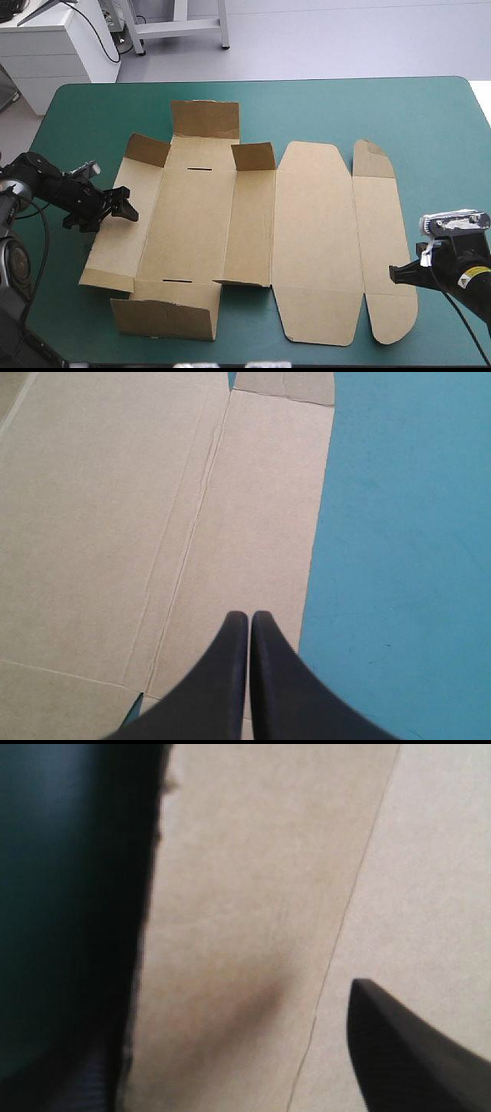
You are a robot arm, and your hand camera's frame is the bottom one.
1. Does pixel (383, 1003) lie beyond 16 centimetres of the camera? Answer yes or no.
no
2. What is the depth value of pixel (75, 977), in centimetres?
12.3 centimetres
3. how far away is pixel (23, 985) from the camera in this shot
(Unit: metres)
0.117 metres
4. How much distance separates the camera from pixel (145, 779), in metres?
0.110 metres
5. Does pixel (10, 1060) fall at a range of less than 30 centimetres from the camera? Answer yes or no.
yes
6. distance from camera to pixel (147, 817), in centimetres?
11.4 centimetres
